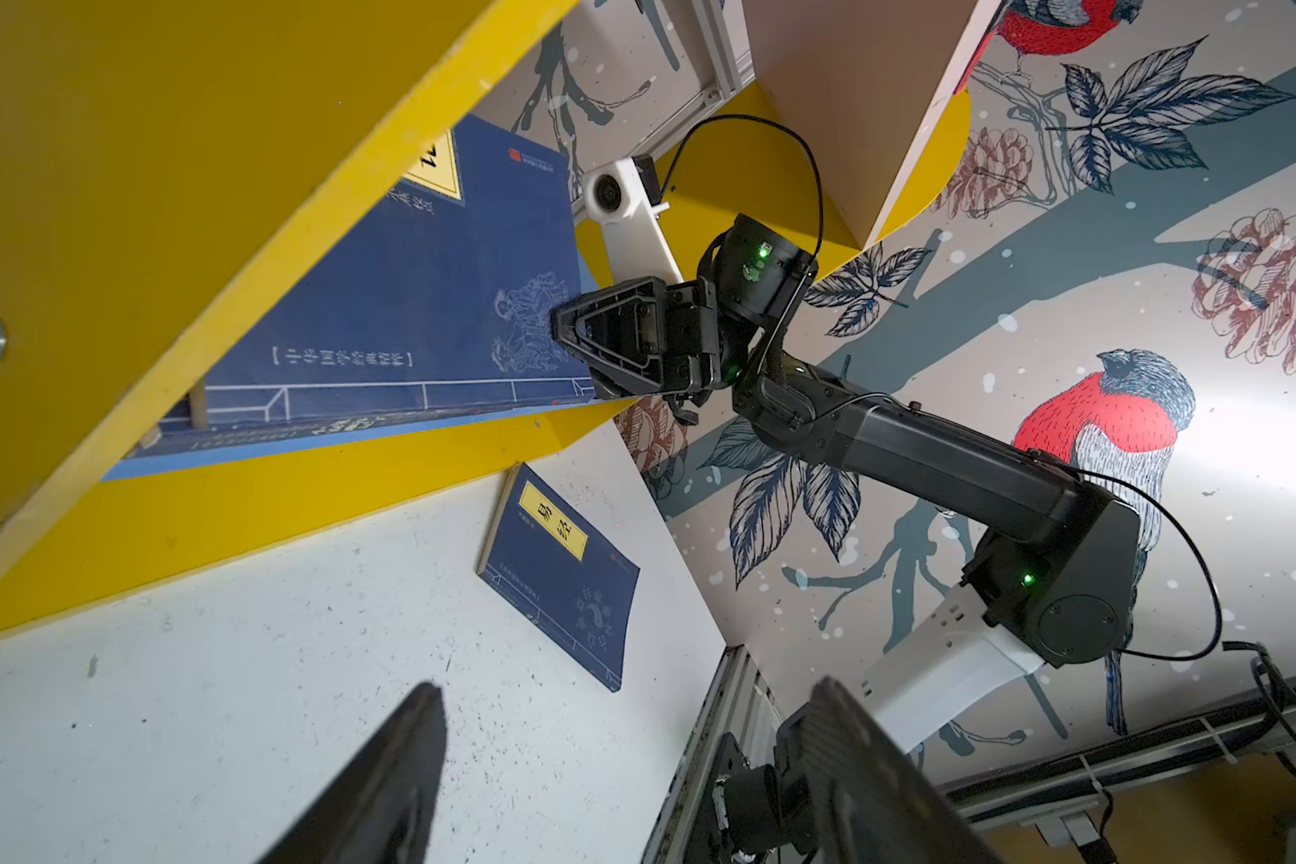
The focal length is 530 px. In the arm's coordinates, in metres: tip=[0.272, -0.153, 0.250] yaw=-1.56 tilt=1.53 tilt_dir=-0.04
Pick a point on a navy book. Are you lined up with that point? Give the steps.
Navy book: pixel (551, 561)
Spot straight below the gripper: below the picture
Gap right in the picture ~ 0.182 m
Gap up in the picture ~ 0.308 m
Picture right, in the arm's axes = (cos(yaw), sin(yaw)) = (cos(-1.56), sin(-1.56)) = (0.011, -1.000)
Picture up, in the arm's axes = (-sin(yaw), cos(yaw)) = (1.000, 0.011)
Move = gap right * picture right + gap up * picture up = 0.182 * (0.011, -1.000) + 0.308 * (1.000, 0.011) = (0.310, -0.179) m
New position = tip + move = (0.272, -0.153) + (0.310, -0.179) = (0.582, -0.332) m
Distance to move = sqrt(0.310**2 + (-0.179)**2) = 0.358 m
Lined up (within 0.02 m)? 0.358 >= 0.02, so no
